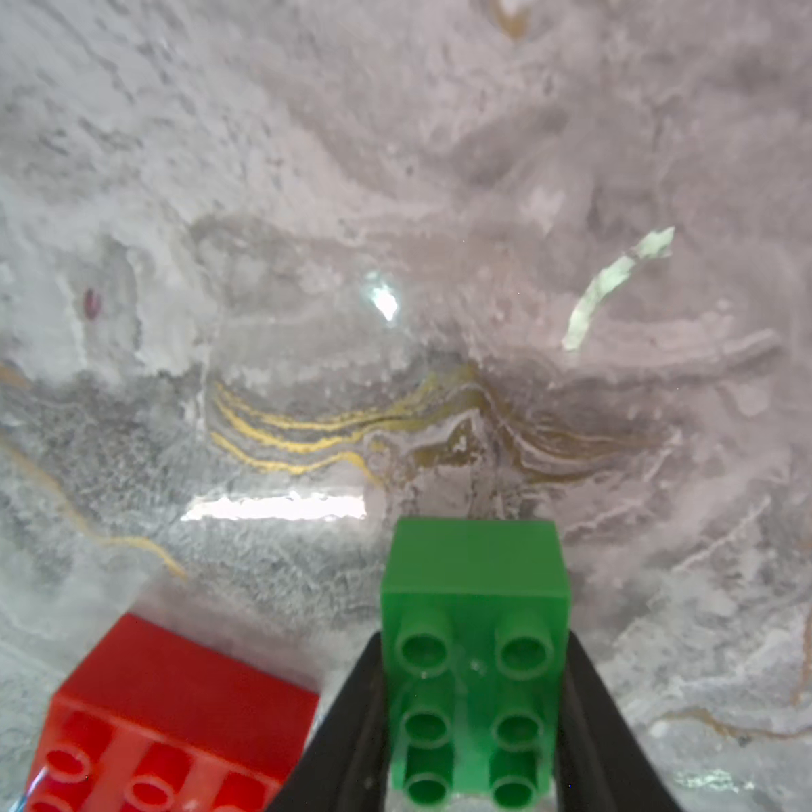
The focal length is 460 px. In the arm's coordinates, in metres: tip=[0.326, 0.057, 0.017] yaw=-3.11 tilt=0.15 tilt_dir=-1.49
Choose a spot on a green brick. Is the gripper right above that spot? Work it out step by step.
Green brick: pixel (475, 582)
Where the gripper would land: (470, 657)
Error right in the image ≈ 0.001 m
Error up in the image ≈ 0.028 m
Image right, in the arm's axes = (cos(yaw), sin(yaw)) = (cos(-3.11), sin(-3.11)) = (-1.000, -0.032)
Image up, in the arm's axes = (-sin(yaw), cos(yaw)) = (0.032, -1.000)
Move = error right × image right + error up × image up = 0.001 × (-1.000, -0.032) + 0.028 × (0.032, -1.000) = (0.000, -0.028) m
New position = tip + move = (0.326, 0.057) + (0.000, -0.028) = (0.326, 0.029) m
Length of the move = √(0.000² + (-0.028)²) = 0.028 m
Lined up (within 0.02 m)? 0.028 ≥ 0.02, so no
